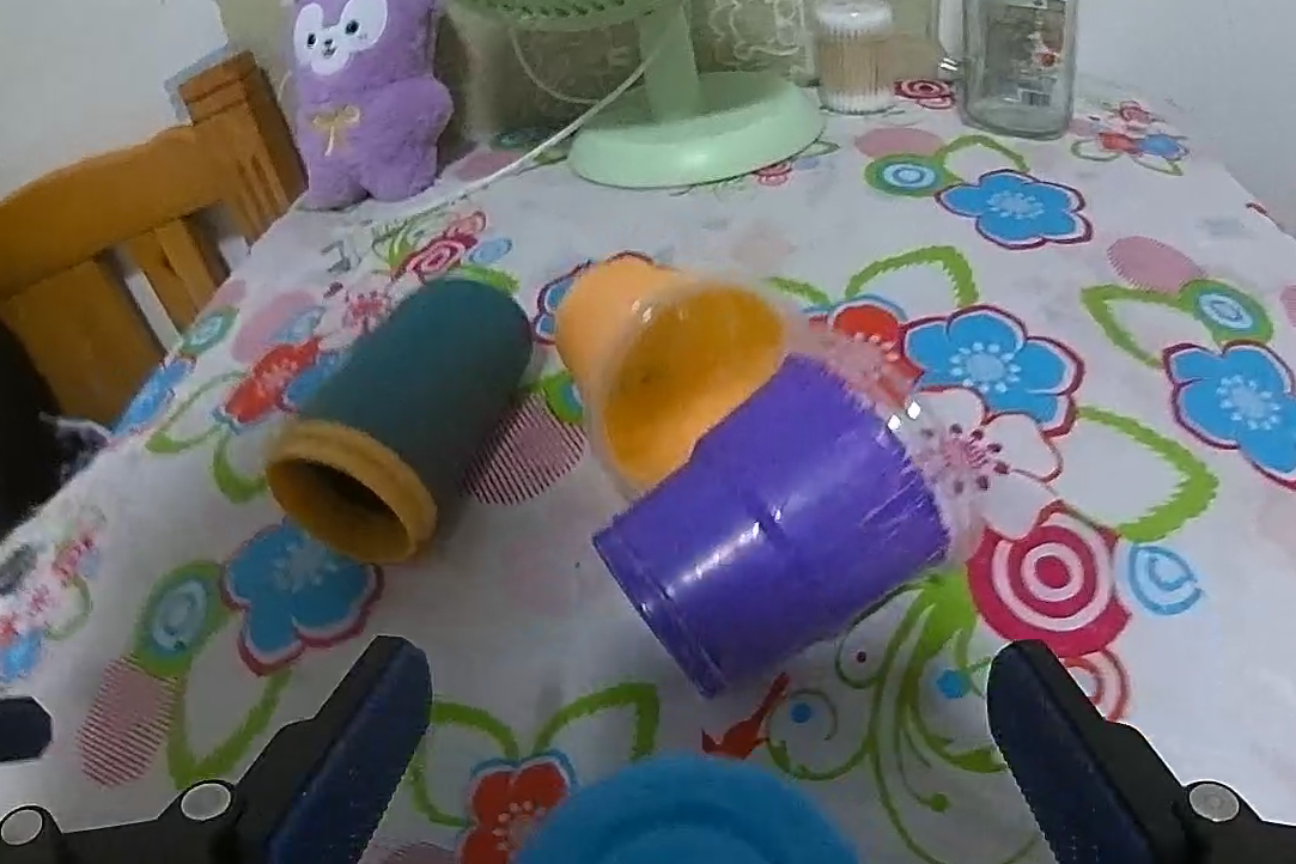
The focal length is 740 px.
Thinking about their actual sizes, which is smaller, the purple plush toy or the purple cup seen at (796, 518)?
the purple cup

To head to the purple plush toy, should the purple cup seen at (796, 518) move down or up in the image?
up

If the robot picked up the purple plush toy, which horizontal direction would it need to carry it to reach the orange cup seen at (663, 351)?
right

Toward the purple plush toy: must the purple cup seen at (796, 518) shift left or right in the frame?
left

